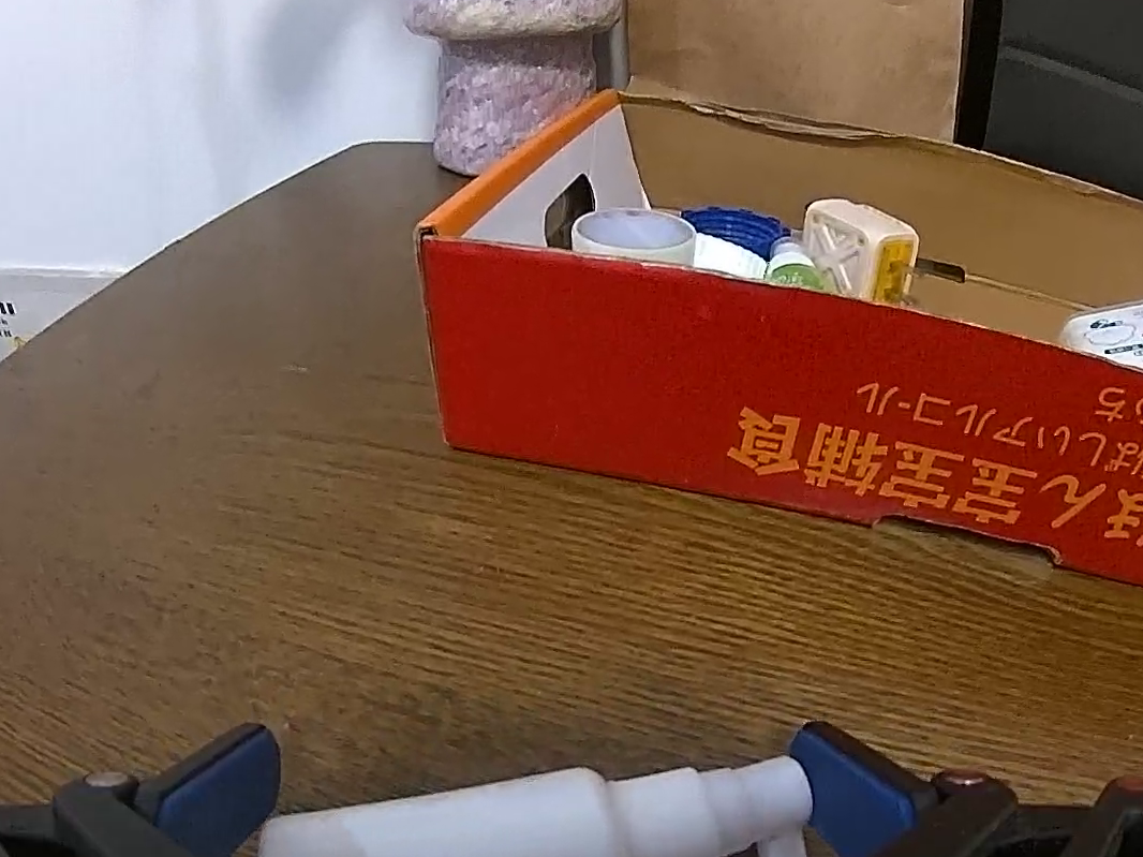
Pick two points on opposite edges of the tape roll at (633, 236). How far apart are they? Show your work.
True size ≈ 4.5 cm
Edge pixels: (572, 226), (695, 241)
Size in the image = sqrt((695 - 572)^2 + (241 - 226)^2) = 124 px
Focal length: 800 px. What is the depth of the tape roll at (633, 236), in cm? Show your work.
Depth = focal length * true size / size in the image = 800 * 4.5 / 124 = 29.0 cm
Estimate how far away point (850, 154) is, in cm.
34.3
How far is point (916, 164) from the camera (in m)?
0.33
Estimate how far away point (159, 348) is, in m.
0.32
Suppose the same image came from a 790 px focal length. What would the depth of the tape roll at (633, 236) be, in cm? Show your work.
Depth = focal length * true size / size in the image = 790 * 4.5 / 124 = 28.7 cm
